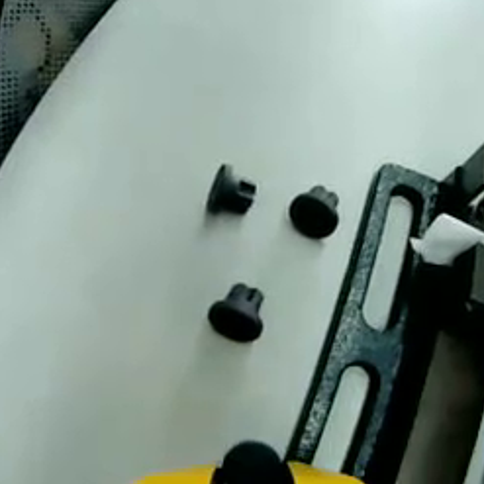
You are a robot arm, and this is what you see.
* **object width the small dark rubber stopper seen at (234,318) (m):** 0.017
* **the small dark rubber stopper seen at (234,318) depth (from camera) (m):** 0.135
